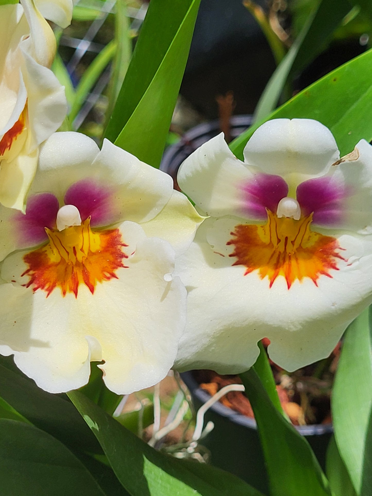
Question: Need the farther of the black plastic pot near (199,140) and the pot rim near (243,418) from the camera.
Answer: black plastic pot

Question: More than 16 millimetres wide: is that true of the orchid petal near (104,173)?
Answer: Yep.

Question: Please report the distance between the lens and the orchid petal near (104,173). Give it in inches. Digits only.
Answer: 9.7

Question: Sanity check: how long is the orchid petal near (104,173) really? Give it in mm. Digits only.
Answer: 47

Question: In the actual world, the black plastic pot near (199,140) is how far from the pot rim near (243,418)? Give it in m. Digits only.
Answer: 0.222

